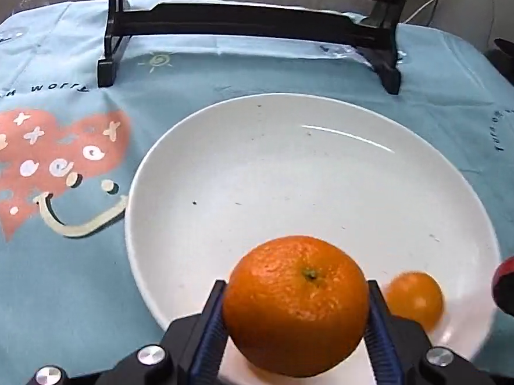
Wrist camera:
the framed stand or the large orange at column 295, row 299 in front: the large orange
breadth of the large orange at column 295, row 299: 4.3 centimeters
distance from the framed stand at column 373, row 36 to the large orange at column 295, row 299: 43.8 centimeters
